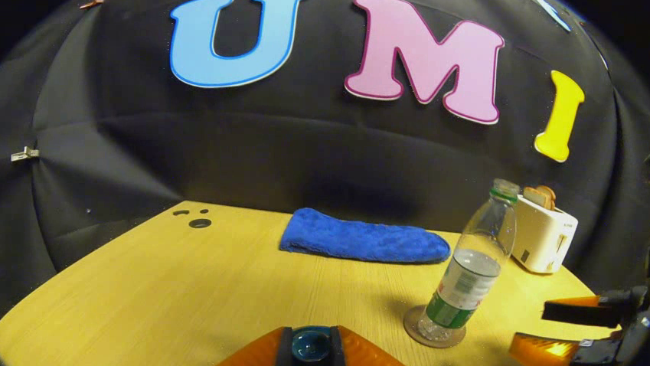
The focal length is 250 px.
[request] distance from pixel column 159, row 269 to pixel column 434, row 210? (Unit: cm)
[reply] 61.6 centimeters
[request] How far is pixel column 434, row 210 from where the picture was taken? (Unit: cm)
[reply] 56.8 centimeters
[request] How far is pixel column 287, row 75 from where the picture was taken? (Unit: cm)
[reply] 46.3 centimeters
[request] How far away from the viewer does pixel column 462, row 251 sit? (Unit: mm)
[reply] 207 millimeters
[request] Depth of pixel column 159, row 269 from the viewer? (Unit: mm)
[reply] 312 millimeters
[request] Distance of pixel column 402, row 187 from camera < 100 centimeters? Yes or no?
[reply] yes
